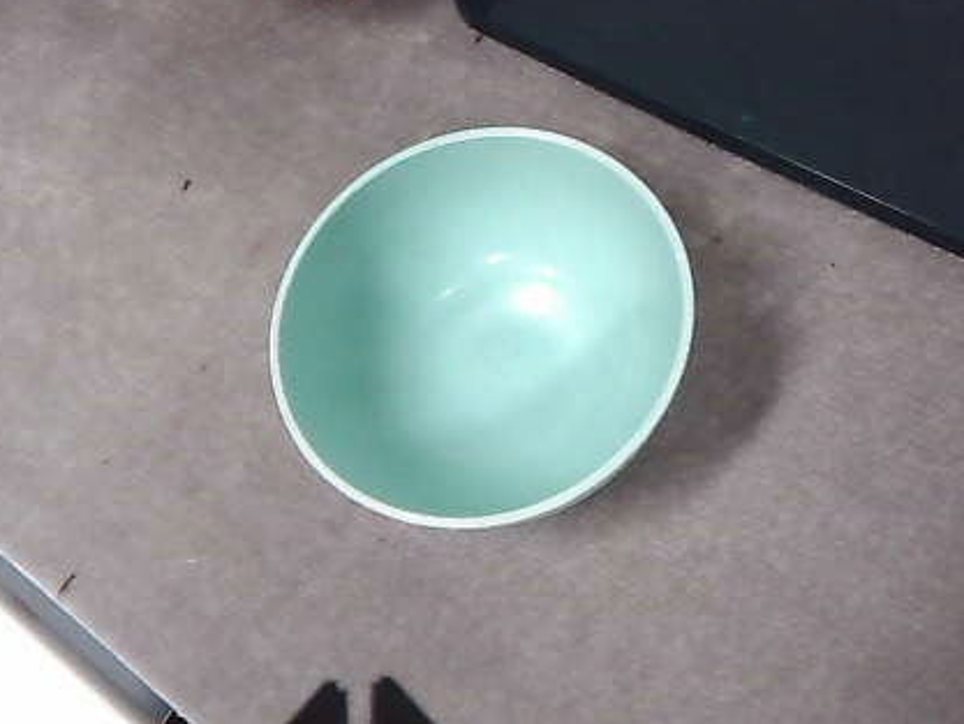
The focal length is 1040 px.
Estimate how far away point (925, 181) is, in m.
0.312
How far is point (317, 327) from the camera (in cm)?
30.8
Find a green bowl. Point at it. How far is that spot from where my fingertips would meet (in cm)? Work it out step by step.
Where the fingertips would meet: at (361, 714), depth ≈ 12.3 cm
Green bowl: at (486, 304), depth ≈ 33.9 cm
Ahead = object depth - fingertip depth = 33.9 - 12.3 = 21.6 cm
Right of the fingertips ≈ 4.2 cm
Down from the fingertips ≈ -8.2 cm
Straight-line distance = √(ahead² + right² + down²) = √(21.6² + 4.2² + (-8.2)²) = 23.5 cm
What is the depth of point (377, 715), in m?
0.111
